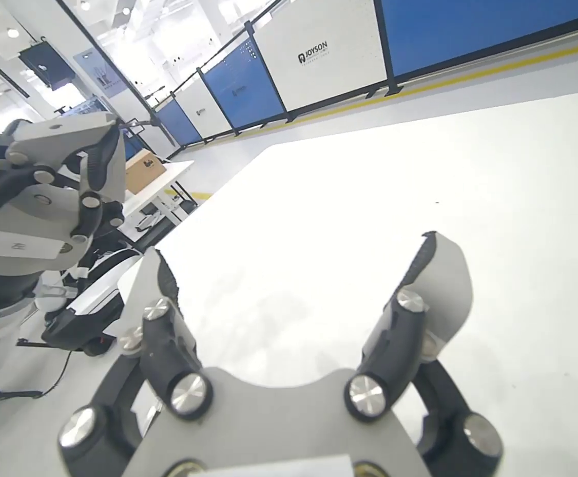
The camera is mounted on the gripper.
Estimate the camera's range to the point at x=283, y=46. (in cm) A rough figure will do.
239 centimeters

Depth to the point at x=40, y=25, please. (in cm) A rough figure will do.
280 centimeters

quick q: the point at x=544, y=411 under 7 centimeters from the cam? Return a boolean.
false

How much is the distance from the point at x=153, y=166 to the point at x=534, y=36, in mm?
2660 millimeters

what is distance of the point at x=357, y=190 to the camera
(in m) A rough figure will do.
0.37 meters

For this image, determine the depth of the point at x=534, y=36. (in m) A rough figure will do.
1.47 meters

